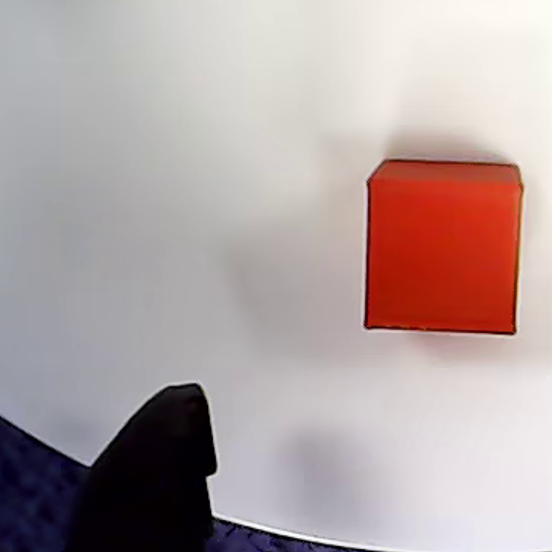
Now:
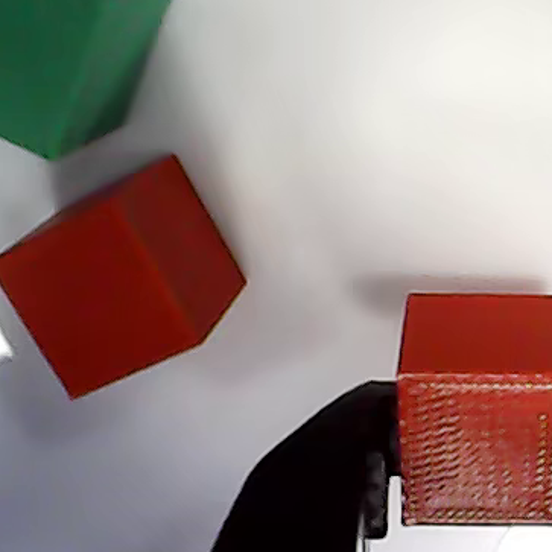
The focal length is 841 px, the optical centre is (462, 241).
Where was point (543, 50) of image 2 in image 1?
out of view
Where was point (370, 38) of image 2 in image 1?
out of view
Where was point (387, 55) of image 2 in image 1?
out of view
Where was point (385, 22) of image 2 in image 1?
out of view
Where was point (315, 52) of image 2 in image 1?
out of view
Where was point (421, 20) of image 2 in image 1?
out of view
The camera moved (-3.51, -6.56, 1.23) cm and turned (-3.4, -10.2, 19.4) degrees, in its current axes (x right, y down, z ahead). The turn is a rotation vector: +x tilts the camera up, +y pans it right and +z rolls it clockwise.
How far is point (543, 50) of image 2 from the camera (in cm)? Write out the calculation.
Same point in image 1: out of view, so can't triangulate
Estimated depth ≈ 10.3 cm
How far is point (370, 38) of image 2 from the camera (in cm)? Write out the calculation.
Same point in image 1: out of view, so can't triangulate
Estimated depth ≈ 10.4 cm
